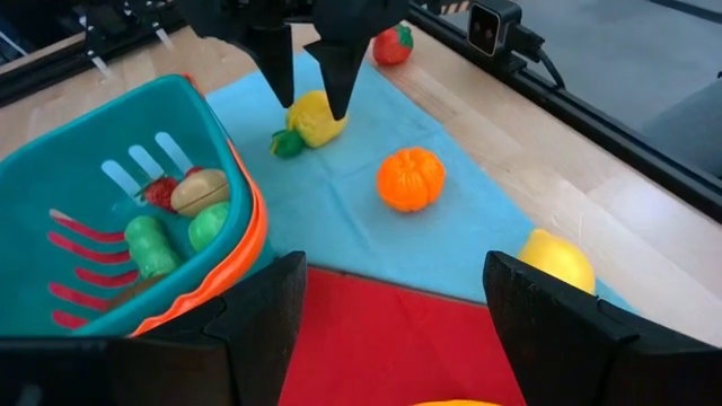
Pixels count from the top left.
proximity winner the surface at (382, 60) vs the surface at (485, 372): the surface at (485, 372)
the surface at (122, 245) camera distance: 33.2 centimeters
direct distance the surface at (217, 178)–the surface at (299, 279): 24.2 centimeters
